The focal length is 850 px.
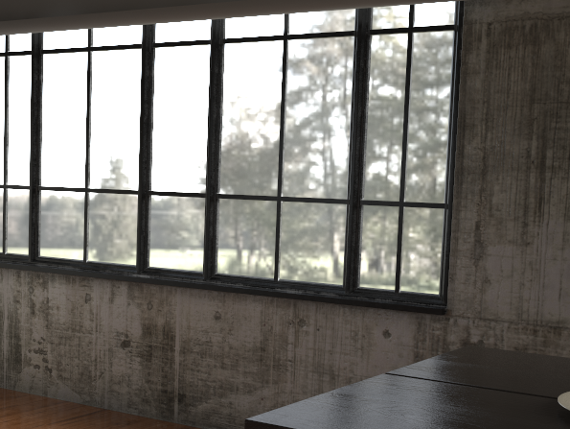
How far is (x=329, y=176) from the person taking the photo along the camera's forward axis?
17.8 ft

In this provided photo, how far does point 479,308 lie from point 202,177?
7.28 feet

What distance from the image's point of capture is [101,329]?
6.35 m

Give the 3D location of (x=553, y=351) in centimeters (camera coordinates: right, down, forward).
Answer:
(147, 75, 451)

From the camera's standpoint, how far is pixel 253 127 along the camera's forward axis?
5.75 metres

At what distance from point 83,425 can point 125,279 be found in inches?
41.1

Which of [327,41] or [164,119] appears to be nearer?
[327,41]

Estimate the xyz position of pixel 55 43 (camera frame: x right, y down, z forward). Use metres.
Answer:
(-1.73, -1.28, 6.76)

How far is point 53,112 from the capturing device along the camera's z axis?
6769 mm

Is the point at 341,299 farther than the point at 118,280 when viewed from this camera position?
No

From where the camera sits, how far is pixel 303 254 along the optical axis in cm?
552

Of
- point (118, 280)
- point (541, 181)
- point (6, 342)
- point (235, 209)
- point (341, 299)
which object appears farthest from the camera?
point (6, 342)

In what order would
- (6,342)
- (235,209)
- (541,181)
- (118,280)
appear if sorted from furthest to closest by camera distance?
(6,342) → (118,280) → (235,209) → (541,181)

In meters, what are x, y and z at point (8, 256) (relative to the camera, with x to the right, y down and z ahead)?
(-2.20, 0.35, 7.02)

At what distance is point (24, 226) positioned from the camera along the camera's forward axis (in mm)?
6938

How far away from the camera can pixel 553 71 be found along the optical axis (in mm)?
4552

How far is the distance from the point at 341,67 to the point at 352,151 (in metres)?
0.53

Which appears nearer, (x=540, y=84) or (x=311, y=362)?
(x=540, y=84)

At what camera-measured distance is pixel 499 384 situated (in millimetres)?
2710

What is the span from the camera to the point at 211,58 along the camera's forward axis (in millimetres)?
5904

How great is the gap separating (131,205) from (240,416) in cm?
175

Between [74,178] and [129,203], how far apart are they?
0.58 meters

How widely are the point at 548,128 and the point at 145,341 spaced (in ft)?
10.5
